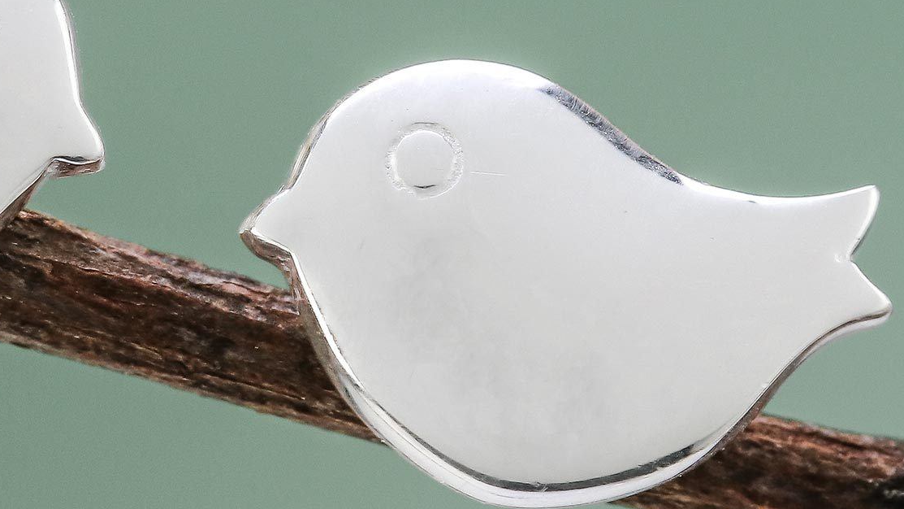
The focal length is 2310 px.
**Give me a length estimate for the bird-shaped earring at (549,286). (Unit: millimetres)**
Approximately 12mm.

